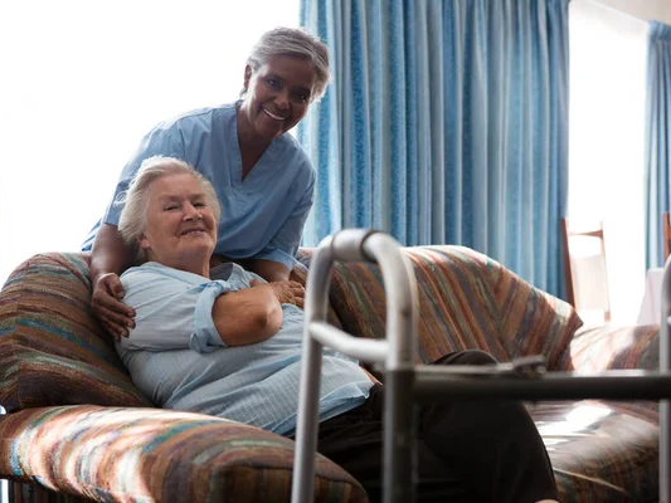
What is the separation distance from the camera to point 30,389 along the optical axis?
160 cm

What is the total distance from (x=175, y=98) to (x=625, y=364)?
5.32 ft

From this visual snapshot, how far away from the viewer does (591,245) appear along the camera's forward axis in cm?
545

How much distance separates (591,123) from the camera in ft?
18.2

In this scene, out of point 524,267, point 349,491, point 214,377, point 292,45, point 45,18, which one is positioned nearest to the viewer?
point 349,491

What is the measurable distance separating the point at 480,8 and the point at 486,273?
1.80 metres

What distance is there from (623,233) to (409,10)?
9.01 feet

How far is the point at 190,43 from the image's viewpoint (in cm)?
308

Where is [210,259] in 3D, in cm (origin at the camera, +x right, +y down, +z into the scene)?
(-29, 2, 211)

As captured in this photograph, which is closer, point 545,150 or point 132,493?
point 132,493

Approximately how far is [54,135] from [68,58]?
23 cm

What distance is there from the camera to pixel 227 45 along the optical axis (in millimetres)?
3183

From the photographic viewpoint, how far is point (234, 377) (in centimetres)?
162

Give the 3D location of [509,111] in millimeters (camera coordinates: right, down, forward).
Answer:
(827, -669, 4393)

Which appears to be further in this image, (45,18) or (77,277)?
(45,18)

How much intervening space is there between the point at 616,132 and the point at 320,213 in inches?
120

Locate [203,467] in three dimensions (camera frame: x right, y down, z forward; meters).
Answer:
(-0.17, 0.27, 1.17)

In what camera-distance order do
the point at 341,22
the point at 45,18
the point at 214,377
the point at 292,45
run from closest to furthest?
the point at 214,377 → the point at 292,45 → the point at 45,18 → the point at 341,22

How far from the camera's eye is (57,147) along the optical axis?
8.87 ft

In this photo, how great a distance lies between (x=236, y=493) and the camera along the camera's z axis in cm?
115

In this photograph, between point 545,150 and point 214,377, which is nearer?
point 214,377

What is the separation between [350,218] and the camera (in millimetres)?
3430

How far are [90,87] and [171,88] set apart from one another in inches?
12.1
